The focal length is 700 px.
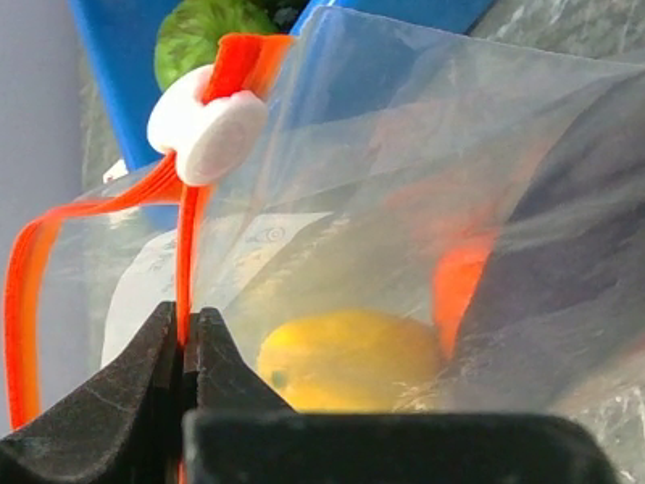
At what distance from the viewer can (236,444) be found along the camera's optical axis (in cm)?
3.4

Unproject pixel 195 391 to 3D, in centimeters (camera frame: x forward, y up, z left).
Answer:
(9.7, -2.1, 1.8)

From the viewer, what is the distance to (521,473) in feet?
0.115

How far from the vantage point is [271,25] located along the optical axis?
1.321 ft

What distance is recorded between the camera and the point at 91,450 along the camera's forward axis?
73 millimetres

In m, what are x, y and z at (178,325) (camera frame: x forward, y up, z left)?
(0.132, -0.016, 0.028)

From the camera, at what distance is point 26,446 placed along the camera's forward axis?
7.3 cm

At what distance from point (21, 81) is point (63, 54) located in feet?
0.220

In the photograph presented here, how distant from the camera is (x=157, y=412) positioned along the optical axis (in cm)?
8.7

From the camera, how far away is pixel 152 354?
112 mm

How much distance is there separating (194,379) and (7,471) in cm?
6.9

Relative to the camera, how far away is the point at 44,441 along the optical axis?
2.98 inches

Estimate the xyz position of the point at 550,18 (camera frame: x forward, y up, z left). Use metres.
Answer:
(0.358, 0.108, -0.109)

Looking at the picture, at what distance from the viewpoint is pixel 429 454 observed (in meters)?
0.035
